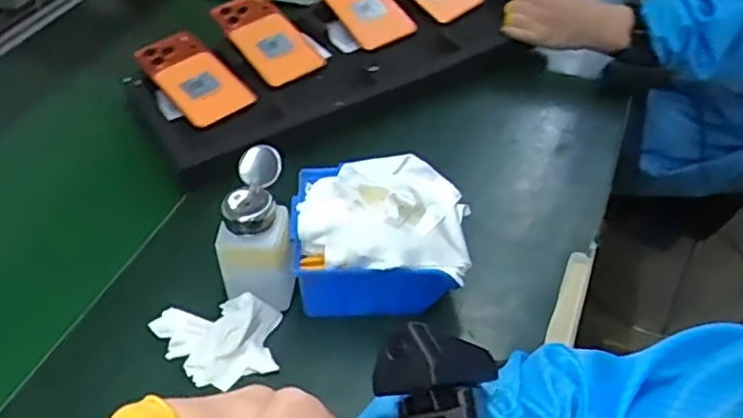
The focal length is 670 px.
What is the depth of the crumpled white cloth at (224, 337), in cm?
52.3
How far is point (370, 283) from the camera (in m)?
0.520
